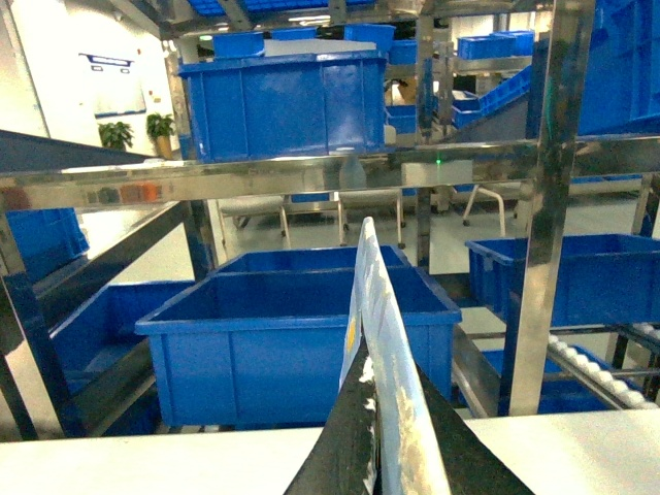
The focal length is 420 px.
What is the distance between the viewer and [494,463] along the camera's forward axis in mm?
63

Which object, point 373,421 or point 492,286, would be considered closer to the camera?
point 373,421

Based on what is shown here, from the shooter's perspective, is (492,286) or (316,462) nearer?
(316,462)

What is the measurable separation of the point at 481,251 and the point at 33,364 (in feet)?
3.21

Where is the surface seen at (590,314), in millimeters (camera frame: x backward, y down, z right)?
(-957, 133, 591)

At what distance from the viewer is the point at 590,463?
0.47 m

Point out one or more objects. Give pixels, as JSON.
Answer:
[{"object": "conveyor", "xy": [309, 175]}]

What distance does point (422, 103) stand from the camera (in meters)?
1.06

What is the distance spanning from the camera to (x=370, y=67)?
0.68 meters

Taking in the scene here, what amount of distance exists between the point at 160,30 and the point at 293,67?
0.53 m

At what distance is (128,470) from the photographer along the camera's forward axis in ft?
1.65

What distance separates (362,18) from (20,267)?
894 mm

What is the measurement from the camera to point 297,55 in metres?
0.67

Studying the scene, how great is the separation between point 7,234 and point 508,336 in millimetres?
636

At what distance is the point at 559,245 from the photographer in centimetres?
45.2

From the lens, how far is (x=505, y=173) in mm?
428

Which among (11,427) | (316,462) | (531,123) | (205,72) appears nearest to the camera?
(316,462)

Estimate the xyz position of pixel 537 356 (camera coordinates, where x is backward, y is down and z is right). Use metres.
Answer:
(-0.509, 0.123, 0.248)
